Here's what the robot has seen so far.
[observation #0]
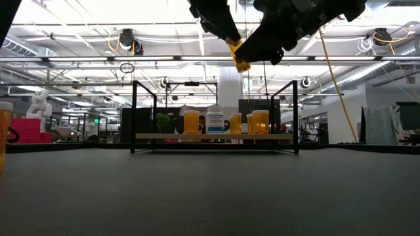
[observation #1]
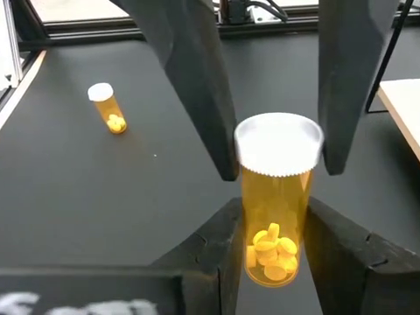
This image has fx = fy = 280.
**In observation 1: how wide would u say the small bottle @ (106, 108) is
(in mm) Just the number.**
25

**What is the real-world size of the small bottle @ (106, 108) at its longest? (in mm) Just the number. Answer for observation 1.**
65

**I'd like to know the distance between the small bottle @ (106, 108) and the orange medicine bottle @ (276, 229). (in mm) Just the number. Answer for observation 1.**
310

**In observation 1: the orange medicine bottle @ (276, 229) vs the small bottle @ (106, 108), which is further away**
small bottle

